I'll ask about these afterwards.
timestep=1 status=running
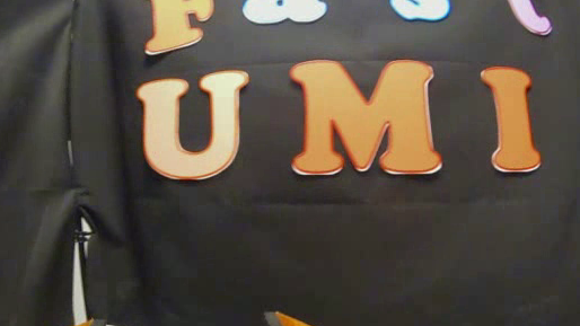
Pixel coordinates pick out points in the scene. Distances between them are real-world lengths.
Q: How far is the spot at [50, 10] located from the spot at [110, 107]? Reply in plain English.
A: The segment joining the spot at [50, 10] and the spot at [110, 107] has a length of 19.1 inches.
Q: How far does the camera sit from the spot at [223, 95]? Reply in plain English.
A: Seen from the camera, the spot at [223, 95] lies at a depth of 39.8 inches.
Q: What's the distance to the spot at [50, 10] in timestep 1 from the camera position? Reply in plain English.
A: Judging by eye, the spot at [50, 10] in timestep 1 is 39.2 inches from the camera.
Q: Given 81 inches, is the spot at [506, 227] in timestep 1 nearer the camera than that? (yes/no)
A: yes
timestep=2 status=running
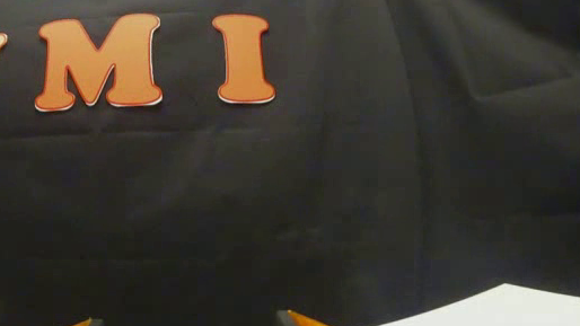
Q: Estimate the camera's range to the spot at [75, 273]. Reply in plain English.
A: The spot at [75, 273] sits 36.3 inches from the camera.
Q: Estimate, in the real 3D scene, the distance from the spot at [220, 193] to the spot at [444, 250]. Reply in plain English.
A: The distance of the spot at [220, 193] from the spot at [444, 250] is about 31.8 inches.
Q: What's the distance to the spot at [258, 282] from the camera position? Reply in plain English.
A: The estimated depth of the spot at [258, 282] from the camera is 42.3 inches.
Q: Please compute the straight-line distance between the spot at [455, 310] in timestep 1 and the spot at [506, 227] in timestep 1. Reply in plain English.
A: distance from the spot at [455, 310] in timestep 1 to the spot at [506, 227] in timestep 1 is roughly 11.2 inches
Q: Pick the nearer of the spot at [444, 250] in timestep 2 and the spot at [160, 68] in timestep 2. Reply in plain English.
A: Between the spot at [444, 250] in timestep 2 and the spot at [160, 68] in timestep 2, the one that comes first in depth is the spot at [160, 68] in timestep 2.
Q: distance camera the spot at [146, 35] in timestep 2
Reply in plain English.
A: The z-distance from the camera to the spot at [146, 35] in timestep 2 is 38.8 inches.
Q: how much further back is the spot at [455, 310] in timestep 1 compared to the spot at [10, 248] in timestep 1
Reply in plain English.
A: Along the optical axis, the spot at [455, 310] in timestep 1 lies beyond the spot at [10, 248] in timestep 1 by 5.1 inches.
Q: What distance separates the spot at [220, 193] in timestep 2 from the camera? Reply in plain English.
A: The spot at [220, 193] in timestep 2 lies at roughly 40.5 inches from the camera.
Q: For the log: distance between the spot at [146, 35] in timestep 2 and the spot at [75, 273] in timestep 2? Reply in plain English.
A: The Euclidean distance from the spot at [146, 35] in timestep 2 to the spot at [75, 273] in timestep 2 measures 33.9 inches.
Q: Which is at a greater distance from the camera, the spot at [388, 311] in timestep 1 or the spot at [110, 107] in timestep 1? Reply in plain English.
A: Seen from the camera, of the spot at [388, 311] in timestep 1 and the spot at [110, 107] in timestep 1 the further one is the spot at [110, 107] in timestep 1.
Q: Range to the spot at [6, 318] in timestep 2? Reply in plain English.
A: From where the picture was taken, the spot at [6, 318] in timestep 2 is about 34.3 inches away.
